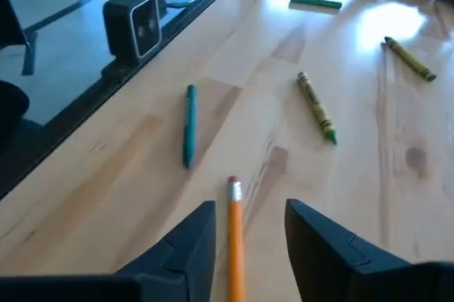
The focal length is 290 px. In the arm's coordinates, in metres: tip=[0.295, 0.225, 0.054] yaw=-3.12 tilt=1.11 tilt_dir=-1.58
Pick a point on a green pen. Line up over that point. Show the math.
Green pen: pixel (190, 134)
Spot straight below the gripper: (233, 274)
Offset right in the picture ≈ -0.030 m
Offset up in the picture ≈ 0.098 m
Picture right, in the arm's axes = (cos(yaw), sin(yaw)) = (cos(-3.12), sin(-3.12)) = (-1.000, -0.022)
Picture up, in the arm's axes = (-sin(yaw), cos(yaw)) = (0.022, -1.000)
Move = offset right × picture right + offset up × picture up = -0.030 × (-1.000, -0.022) + 0.098 × (0.022, -1.000) = (0.032, -0.097) m
Goal = tip + move = (0.295, 0.225) + (0.032, -0.097) = (0.327, 0.128) m
Length of the move = √(0.032² + (-0.097)²) = 0.102 m
Already lined up (within 0.02 m)? 0.102 ≥ 0.02, so no
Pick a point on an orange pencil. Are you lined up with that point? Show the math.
Orange pencil: pixel (234, 246)
Spot straight below the gripper: (233, 274)
Offset right in the picture ≈ 0.000 m
Offset up in the picture ≈ 0.015 m
Picture right, in the arm's axes = (cos(yaw), sin(yaw)) = (cos(-3.12), sin(-3.12)) = (-1.000, -0.022)
Picture up, in the arm's axes = (-sin(yaw), cos(yaw)) = (0.022, -1.000)
Move = offset right × picture right + offset up × picture up = 0.000 × (-1.000, -0.022) + 0.015 × (0.022, -1.000) = (0.000, -0.015) m
Goal = tip + move = (0.295, 0.225) + (0.000, -0.015) = (0.295, 0.210) m
Length of the move = √(0.000² + (-0.015)²) = 0.015 m
Lined up (within 0.02 m)? 0.015 < 0.02, so yes
